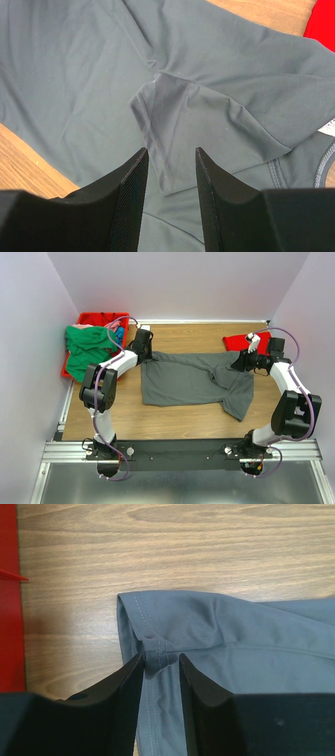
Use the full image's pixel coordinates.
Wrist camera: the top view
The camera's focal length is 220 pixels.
the folded-in sleeve seen at (x=166, y=128) distance from viewpoint: 0.28 m.
the folded-in sleeve seen at (x=166, y=128) L-R distance from jaws: 0.01 m to the left.
